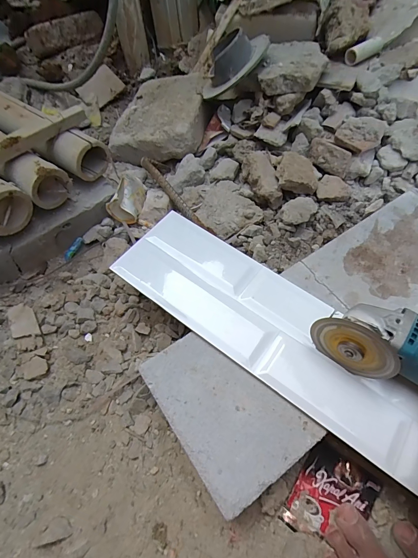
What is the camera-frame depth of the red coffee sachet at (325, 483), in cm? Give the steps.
Opposite edges: (335, 449), (294, 531)
Real span parallel to the image plane ≈ 11.5 cm
Span in the image = √((335 − 294)² + (531 − 449)²) = 92 px
Focal length ≈ 310 px
Depth = focal length × real span / span in the image = 310 × 11.5 / 92 = 38.8 cm
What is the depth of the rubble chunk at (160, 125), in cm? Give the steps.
Opposite edges: (118, 119), (209, 119)
Real span parallel to the image plane ≈ 21.8 cm
Span in the image = 209 − 118 = 91 px
Depth = focal length × real span / span in the image = 310 × 21.8 / 91 = 74.3 cm
